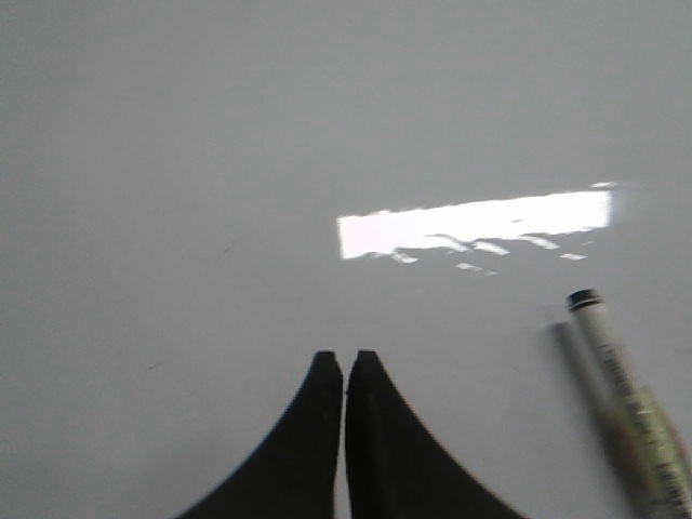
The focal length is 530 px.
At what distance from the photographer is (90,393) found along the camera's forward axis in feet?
0.825

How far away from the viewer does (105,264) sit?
0.922 feet

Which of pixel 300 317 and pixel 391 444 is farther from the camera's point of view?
pixel 300 317

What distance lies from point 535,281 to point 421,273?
6.1 cm

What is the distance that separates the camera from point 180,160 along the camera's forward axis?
12.25 inches

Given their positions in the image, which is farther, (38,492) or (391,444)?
(38,492)

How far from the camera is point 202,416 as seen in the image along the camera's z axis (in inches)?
9.76

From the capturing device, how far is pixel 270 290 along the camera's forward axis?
27.8cm

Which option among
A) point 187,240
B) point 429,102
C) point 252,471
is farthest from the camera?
point 429,102

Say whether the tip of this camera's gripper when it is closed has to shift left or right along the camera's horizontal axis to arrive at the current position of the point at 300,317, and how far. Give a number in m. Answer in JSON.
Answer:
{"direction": "left", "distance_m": 0.023}

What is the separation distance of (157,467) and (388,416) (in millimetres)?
191

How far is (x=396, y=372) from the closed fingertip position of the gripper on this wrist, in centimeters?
15.0

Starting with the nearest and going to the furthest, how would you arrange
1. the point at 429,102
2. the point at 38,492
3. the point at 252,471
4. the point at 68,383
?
the point at 252,471, the point at 38,492, the point at 68,383, the point at 429,102

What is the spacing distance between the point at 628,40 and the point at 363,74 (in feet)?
0.622

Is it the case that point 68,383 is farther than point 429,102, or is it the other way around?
point 429,102

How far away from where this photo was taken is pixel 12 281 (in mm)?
275

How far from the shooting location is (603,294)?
0.928 ft

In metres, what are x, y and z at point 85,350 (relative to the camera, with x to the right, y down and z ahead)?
(-0.126, 0.055, 0.260)

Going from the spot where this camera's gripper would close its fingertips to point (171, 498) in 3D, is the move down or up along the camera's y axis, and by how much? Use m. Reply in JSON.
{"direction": "down", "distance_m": 0.080}

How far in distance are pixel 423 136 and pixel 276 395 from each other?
6.84 inches

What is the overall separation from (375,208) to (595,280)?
0.405 feet

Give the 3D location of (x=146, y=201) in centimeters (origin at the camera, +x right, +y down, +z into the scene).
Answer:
(-11.1, -2.0, 29.8)

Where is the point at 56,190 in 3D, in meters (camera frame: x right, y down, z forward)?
(-0.161, -0.026, 0.299)

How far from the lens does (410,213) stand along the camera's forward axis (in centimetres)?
30.1

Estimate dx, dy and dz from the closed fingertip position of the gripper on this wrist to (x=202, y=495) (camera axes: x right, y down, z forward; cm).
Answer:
(-6.2, 7.8, 11.6)

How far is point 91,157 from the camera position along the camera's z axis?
0.309m

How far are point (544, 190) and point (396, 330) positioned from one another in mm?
124
